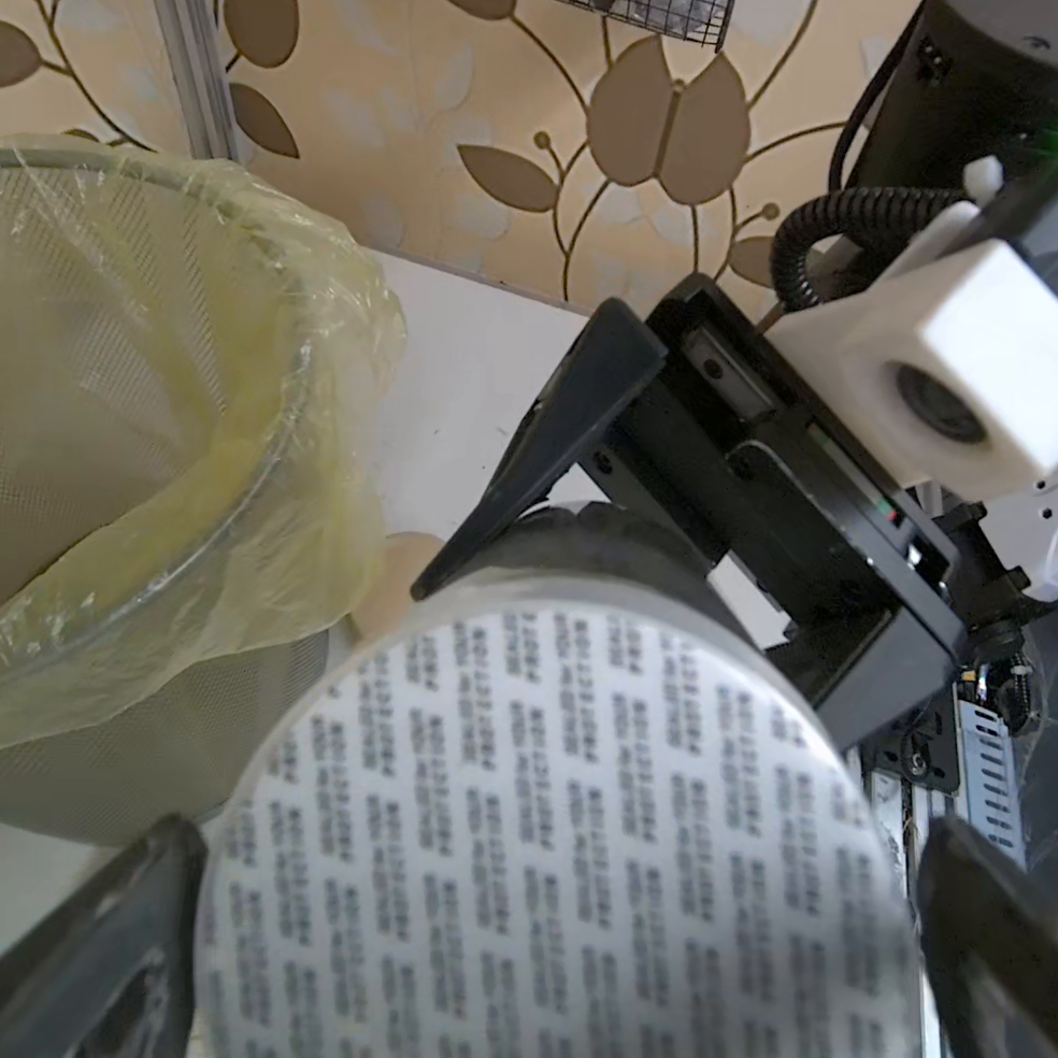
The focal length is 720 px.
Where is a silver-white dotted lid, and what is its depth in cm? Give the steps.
Pixel: (549, 882)
Edges: (222, 836), (880, 836)
Apparent size = 880 - 222 = 658 px
Real size ≈ 7.3 cm
Depth = focal length * real size / apparent size = 720 * 7.3 / 658 = 8.0 cm
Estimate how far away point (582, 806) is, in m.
0.079
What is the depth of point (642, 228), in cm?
73.4
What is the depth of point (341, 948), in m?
0.080
